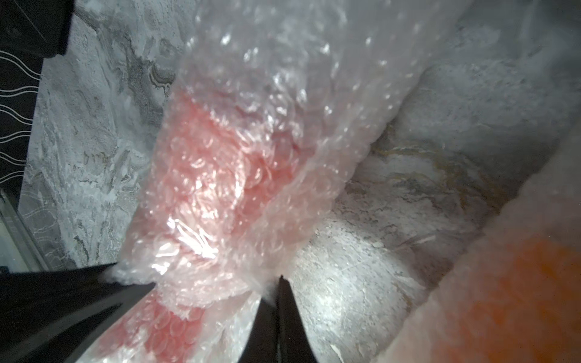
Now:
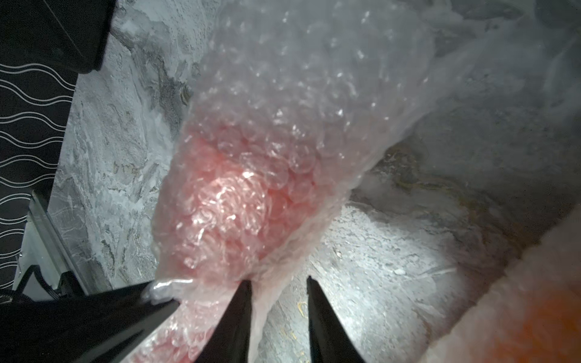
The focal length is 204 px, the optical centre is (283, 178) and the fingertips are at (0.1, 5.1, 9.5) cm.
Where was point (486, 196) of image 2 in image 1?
[463, 157]
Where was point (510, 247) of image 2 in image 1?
[488, 209]
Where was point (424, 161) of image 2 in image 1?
[399, 125]
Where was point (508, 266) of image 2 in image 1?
[486, 225]
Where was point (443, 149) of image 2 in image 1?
[419, 110]
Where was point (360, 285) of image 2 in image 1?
[338, 262]
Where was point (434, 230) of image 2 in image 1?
[412, 198]
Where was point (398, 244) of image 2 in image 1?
[376, 216]
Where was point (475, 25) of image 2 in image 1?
out of view
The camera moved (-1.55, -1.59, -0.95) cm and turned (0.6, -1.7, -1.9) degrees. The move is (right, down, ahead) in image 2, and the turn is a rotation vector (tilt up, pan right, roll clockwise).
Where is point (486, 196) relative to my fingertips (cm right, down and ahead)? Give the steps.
In image 1: (463, 157)
Lens distortion: small
Corrected for the turn = (463, 157) rotated by (-0.6, 1.7, 1.9) degrees = (474, 165)
Shift in y = 165 - 196 = -31 px
Pixels from centre = 165 - 178 = -13 px
Depth = (focal length * move down - pixels from centre * move ahead) / shift = (204 * (-1.59) - (-13) * (-0.95)) / (-31) = (-324.36 - 12.35) / (-31) = -336.71 / (-31) = 10.9 cm
Right of the camera = (x - centre x) * depth / focal length = (486 - 283) * 10.9 / 204 = 10.8 cm
Down from the camera = (y - centre y) * depth / focal length = (196 - 178) * 10.9 / 204 = 1.0 cm
From the fingertips = (right, down, depth) - fingertips = (10.8, 1.0, 10.9) - (0.1, 5.1, 9.5) = (10.7, -4.1, 1.4) cm
Between the fingers? no
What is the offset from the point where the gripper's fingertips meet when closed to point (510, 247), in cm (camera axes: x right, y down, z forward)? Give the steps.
In image 1: (488, 209)
Lens distortion: small, but non-square pixels can throw off triangulation
Depth: about 11.4 cm
Right of the camera: about 12.8 cm
Down from the camera: about 3.6 cm
From the fingertips = (right, down, depth) - fingertips = (12.8, 3.6, 11.4) - (0.1, 5.1, 9.5) = (12.7, -1.5, 1.9) cm
Between the fingers? no
